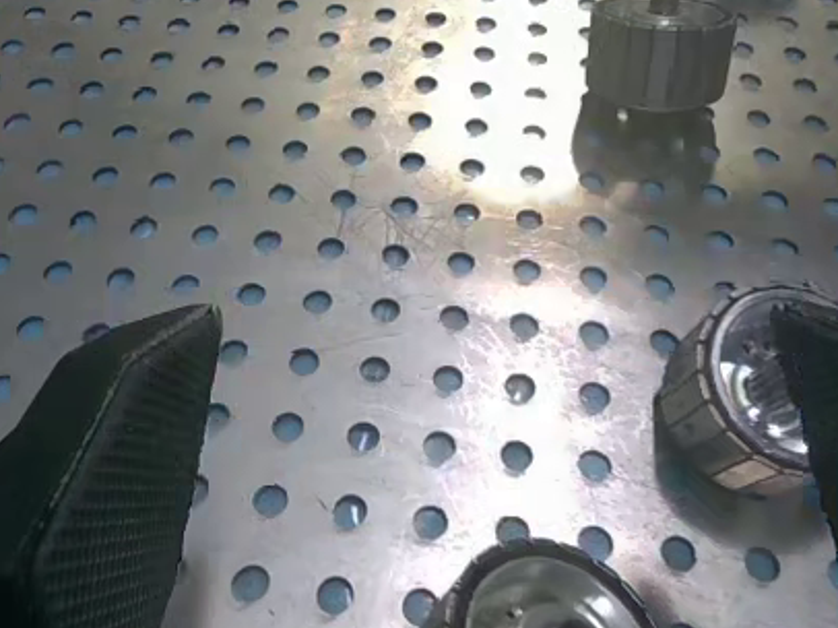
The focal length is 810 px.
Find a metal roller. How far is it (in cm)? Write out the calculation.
Position in the image: (661, 46)
Opposite edges: (588, 45), (730, 58)
Apparent size = sqrt((730 - 588)^2 + (58 - 45)^2) = 143 px
Real size ≈ 3.5 cm
Distance from the camera = focal length * real size / apparent size = 810 * 3.5 / 143 = 19.8 cm
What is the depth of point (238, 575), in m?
0.14
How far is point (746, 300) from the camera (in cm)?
15.1
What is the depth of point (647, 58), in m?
0.20
